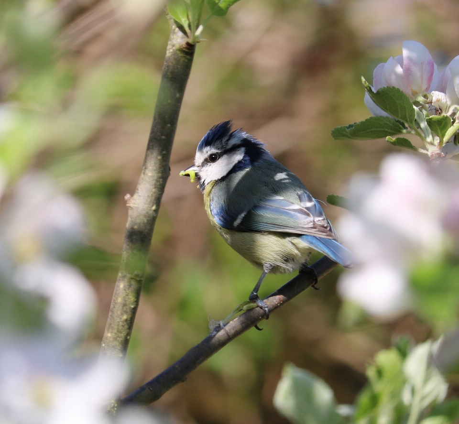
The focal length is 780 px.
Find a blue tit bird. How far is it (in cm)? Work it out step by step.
Pixel: (260, 206)
Edges: (203, 137), (316, 281)
Apparent span = √((316 - 203)² + (281 - 137)²) = 183 px
Real span ≈ 8.5 cm
Depth = focal length × real span / apparent span = 780 × 8.5 / 183 = 36.2 cm
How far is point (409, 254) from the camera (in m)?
0.165
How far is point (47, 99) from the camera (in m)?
0.175
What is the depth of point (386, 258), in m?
0.166
